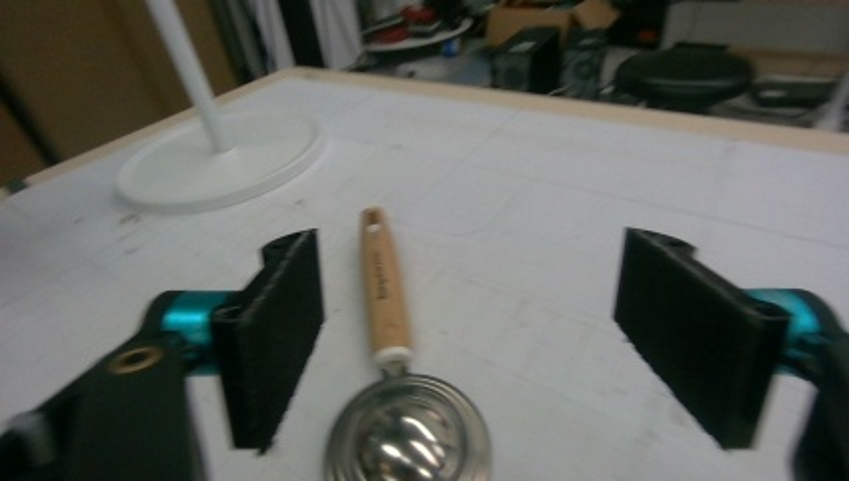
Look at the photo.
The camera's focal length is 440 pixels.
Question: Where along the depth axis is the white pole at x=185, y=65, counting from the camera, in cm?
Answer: It's about 39.9 cm away.

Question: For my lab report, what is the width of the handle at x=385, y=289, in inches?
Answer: Around 0.8 in, I'd say.

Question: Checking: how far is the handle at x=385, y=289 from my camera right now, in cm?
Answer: Close to 24.9 cm.

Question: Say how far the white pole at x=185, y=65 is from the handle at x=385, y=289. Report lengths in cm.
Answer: About 31.2 cm, straight-line.

